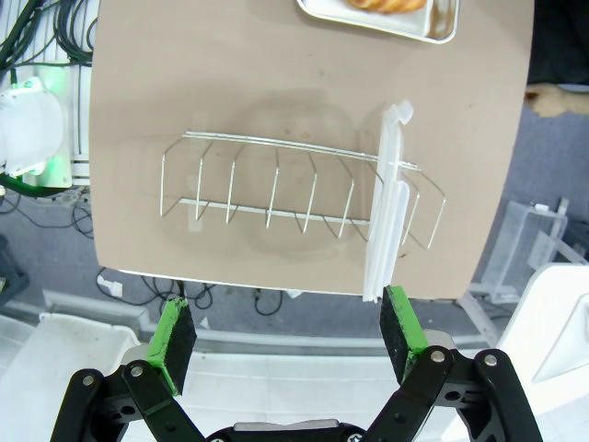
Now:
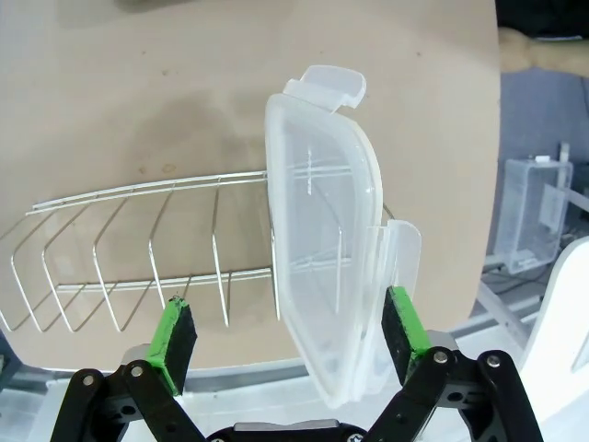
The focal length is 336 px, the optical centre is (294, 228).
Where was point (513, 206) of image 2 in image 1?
[506, 243]
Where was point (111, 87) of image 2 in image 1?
[281, 70]
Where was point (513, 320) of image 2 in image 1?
[491, 327]
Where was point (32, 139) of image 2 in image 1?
[203, 83]
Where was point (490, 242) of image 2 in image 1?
[480, 271]
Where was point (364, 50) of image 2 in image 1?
[440, 96]
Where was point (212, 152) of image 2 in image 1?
[336, 133]
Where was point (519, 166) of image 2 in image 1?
[519, 209]
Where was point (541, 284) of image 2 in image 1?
hidden
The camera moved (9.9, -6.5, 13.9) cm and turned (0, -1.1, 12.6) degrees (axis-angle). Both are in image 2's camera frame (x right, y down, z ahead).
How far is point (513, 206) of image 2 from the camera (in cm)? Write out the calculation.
Match in image 1: (506, 243)
Lens distortion: too large to triangulate
Depth ≈ 130.6 cm
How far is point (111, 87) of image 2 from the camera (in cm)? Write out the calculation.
Match in image 1: (281, 70)
Lens distortion: too large to triangulate
Depth ≈ 22.5 cm
